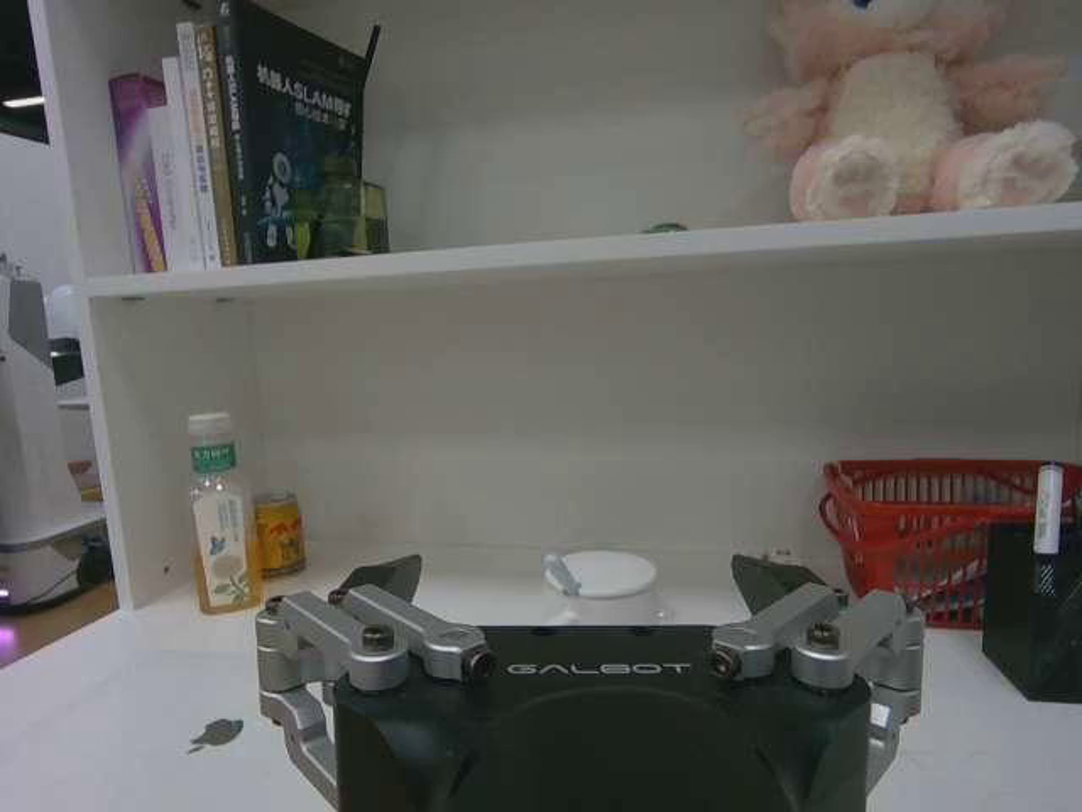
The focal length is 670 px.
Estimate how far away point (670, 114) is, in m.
0.720
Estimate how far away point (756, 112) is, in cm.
58.1
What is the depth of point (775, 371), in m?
0.731
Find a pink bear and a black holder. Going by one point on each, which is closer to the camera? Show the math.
Pink bear: at (896, 126), depth: about 54.3 cm
Black holder: at (1035, 591), depth: about 45.9 cm
Compare the depths: 45.9 < 54.3
Answer: black holder
